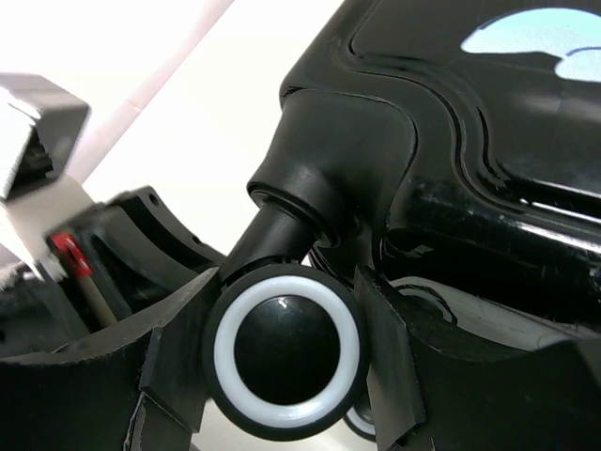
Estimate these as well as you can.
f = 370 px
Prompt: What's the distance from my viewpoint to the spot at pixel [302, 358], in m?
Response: 0.108 meters

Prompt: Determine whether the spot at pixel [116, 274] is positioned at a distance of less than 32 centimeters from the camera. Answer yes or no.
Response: yes

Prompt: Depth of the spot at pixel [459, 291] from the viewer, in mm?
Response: 120 millimeters

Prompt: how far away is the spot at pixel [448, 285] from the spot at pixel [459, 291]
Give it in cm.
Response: 0.4 centimeters

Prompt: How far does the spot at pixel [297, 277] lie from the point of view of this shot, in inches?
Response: 4.5 inches

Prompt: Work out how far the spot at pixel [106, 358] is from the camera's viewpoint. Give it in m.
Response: 0.065 meters

